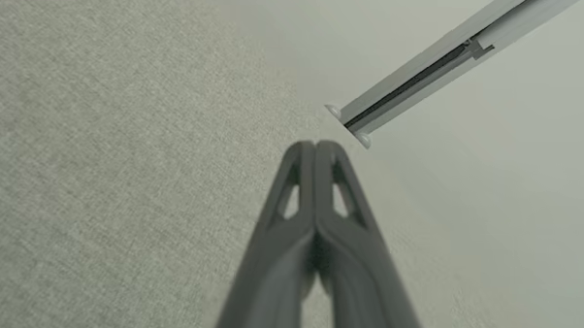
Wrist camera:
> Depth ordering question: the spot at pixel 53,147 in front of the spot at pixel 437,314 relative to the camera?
yes
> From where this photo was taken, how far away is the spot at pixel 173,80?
29 cm
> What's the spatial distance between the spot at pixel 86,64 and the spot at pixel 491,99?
71 cm
